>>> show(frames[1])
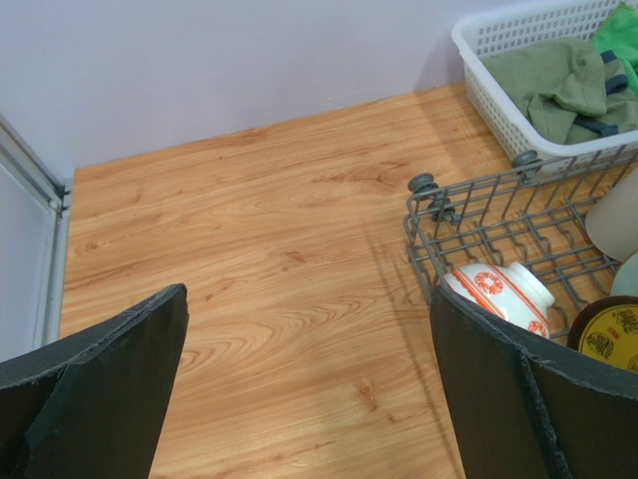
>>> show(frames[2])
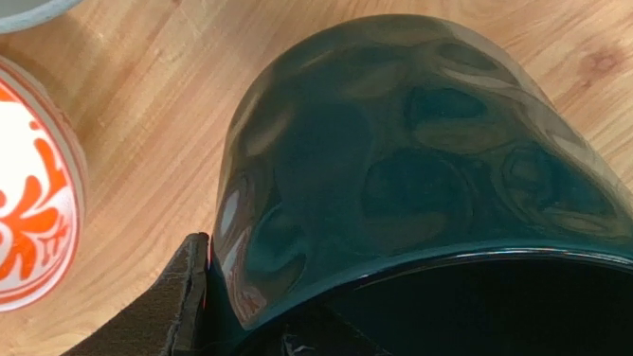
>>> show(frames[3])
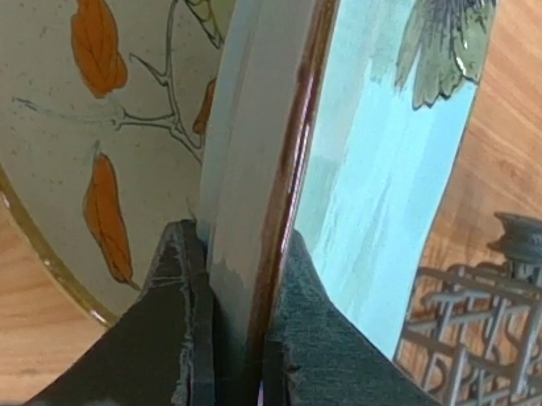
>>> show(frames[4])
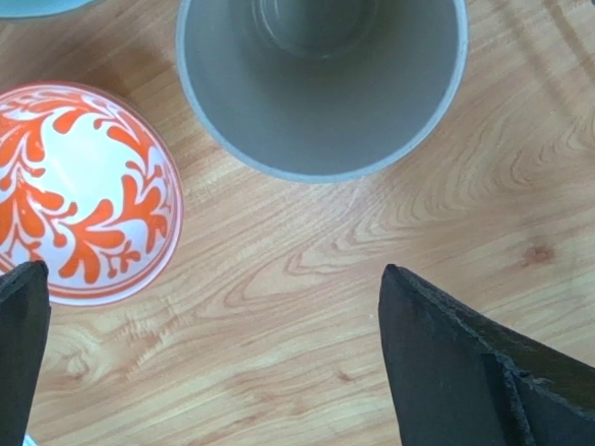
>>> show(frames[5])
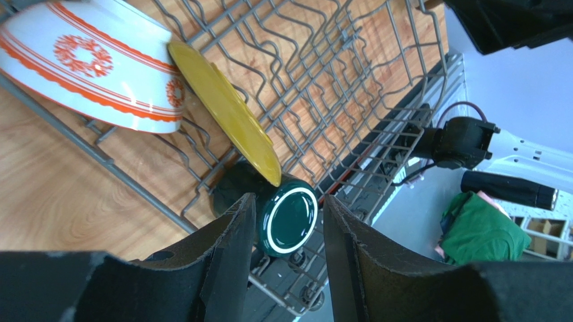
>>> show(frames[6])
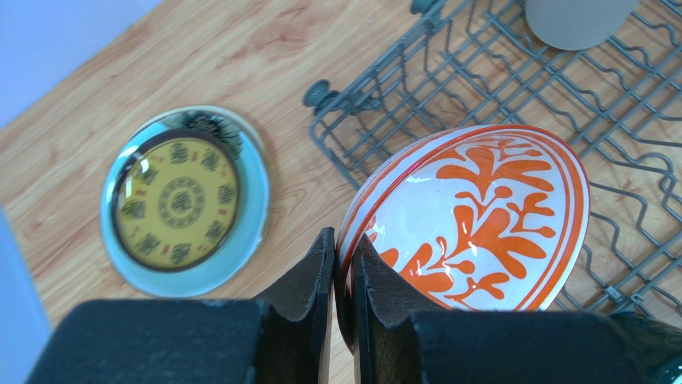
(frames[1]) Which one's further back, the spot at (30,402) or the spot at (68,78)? The spot at (68,78).
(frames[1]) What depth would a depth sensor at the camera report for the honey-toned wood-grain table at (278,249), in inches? Approximately 21.0 inches.
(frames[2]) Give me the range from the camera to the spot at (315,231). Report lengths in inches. Approximately 3.7 inches.
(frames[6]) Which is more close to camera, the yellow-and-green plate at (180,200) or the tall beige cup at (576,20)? The tall beige cup.
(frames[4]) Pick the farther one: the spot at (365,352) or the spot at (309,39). The spot at (365,352).
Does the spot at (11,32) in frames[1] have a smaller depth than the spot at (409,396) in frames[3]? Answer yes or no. No.
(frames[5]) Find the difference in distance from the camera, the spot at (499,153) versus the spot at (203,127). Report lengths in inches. Approximately 5.9 inches.
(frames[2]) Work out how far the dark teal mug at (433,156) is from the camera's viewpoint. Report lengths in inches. Approximately 3.9 inches.
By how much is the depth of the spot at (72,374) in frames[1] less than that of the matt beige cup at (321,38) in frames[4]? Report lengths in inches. 9.7 inches.
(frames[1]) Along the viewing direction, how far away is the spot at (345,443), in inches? Approximately 16.1 inches.
